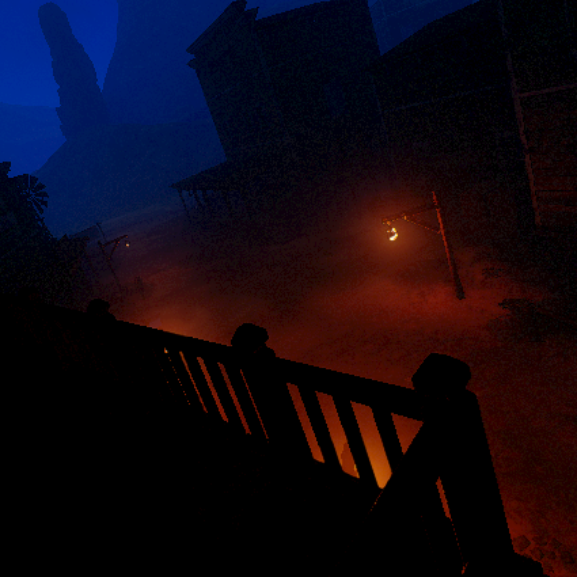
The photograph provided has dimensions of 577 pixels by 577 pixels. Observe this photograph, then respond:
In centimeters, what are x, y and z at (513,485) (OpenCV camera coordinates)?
(363, 316, 813)

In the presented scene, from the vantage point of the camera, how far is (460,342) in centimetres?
1183

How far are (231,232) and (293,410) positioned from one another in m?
26.4

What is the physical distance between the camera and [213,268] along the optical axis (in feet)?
77.3

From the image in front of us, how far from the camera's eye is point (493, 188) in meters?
16.0

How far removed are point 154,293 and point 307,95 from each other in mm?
14385

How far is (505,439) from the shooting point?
29.4ft

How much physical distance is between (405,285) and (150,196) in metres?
54.8

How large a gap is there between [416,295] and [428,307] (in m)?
0.95

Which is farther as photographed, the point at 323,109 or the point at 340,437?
the point at 323,109

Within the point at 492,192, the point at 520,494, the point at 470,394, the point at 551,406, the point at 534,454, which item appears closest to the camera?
the point at 470,394

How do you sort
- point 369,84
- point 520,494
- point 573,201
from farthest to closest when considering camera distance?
1. point 369,84
2. point 573,201
3. point 520,494

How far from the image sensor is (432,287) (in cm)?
1471

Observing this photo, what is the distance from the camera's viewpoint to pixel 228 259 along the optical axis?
2409cm

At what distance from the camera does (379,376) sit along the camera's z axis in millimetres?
11524

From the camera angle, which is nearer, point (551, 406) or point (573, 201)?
point (551, 406)

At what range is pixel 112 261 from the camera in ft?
104

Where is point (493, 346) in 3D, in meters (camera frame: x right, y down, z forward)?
(4.81, 1.31, 11.33)

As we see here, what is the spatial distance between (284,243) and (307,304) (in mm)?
7938

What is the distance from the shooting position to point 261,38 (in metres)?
22.5

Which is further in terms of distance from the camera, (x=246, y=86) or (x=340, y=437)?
(x=246, y=86)

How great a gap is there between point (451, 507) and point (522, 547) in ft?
21.8

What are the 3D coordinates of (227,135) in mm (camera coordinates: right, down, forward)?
(-4593, -11531, 31153)
